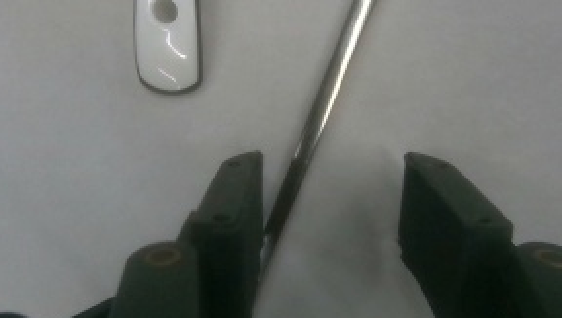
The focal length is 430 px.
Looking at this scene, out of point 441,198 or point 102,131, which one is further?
point 102,131

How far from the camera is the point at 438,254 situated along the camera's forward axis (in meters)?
0.08

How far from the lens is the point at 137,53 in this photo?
0.11 meters

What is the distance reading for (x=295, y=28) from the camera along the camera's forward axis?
11.4cm

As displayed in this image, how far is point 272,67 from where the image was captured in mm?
115

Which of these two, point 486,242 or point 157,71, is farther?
point 157,71

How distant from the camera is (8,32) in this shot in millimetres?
119

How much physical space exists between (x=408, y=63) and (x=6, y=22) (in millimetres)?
111

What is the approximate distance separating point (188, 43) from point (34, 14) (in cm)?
4.7

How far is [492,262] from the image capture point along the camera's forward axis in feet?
0.22

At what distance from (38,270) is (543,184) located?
143 millimetres

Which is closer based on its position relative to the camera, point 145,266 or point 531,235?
point 145,266

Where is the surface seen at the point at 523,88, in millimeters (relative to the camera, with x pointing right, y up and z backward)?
(65, 19, -111)

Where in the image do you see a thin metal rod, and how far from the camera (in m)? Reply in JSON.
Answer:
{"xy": [342, 47], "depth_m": 0.113}

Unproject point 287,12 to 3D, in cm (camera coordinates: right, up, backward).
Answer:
(0.2, 3.9, -11.4)

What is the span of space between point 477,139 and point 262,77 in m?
0.06

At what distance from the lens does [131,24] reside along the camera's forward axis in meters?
0.12

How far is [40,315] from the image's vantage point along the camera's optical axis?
0.409ft
